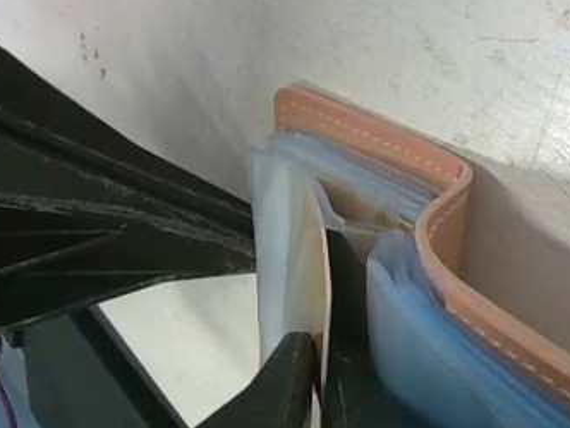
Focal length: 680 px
**Question:** Estimate depth: the wallet seen at (342, 171). Give it in cm. No need to be exact. Number only.
**Answer:** 15

